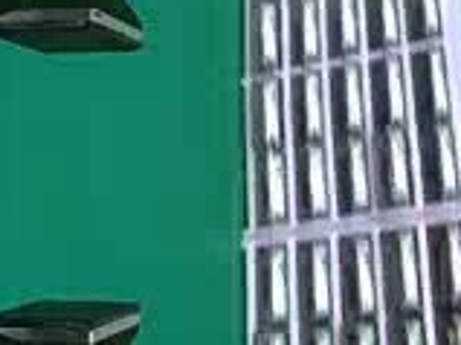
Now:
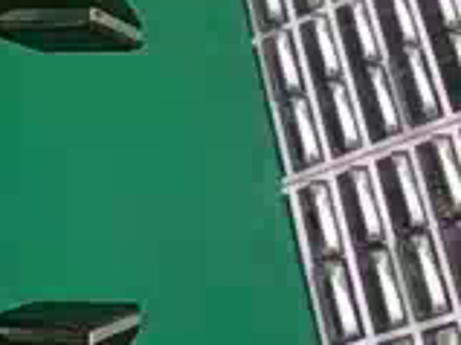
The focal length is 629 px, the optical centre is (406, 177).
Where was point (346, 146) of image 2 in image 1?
[313, 213]
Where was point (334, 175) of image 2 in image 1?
[295, 241]
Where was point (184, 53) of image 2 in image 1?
[160, 101]
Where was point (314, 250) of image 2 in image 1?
[260, 314]
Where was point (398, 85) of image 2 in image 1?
[376, 164]
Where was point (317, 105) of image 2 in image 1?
[293, 164]
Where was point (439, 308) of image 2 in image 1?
out of view
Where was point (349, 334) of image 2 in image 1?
out of view
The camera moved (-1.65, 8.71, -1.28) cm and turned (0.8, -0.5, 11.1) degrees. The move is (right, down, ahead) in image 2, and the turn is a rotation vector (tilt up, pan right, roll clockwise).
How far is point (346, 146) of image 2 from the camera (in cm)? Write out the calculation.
Same point in image 1: (313, 213)
Lens distortion: small
Corrected for the turn = (313, 213) rotated by (-0.8, 0.5, -11.1) degrees = (328, 238)
Parallax in y = 238 - 146 = 92 px
Pixels from centre = 238 - 177 = 61 px
Depth = (focal length * move down - pixels from centre * move ahead) / parallax = (629 * 8.71 - 61 * (-1.28)) / 92 = (5478.59 - (-78.08)) / 92 = 5556.67 / 92 = 60.4 cm
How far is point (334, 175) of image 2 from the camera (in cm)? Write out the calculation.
Same point in image 1: (295, 241)
Lens distortion: small
Corrected for the turn = (295, 241) rotated by (-0.8, 0.5, -11.1) degrees = (316, 269)
Parallax in y = 269 - 175 = 94 px
Pixels from centre = 269 - 177 = 92 px
Depth = (focal length * move down - pixels from centre * move ahead) / parallax = (629 * 8.71 - 92 * (-1.28)) / 94 = (5478.59 - (-117.76)) / 94 = 5596.35 / 94 = 59.5 cm
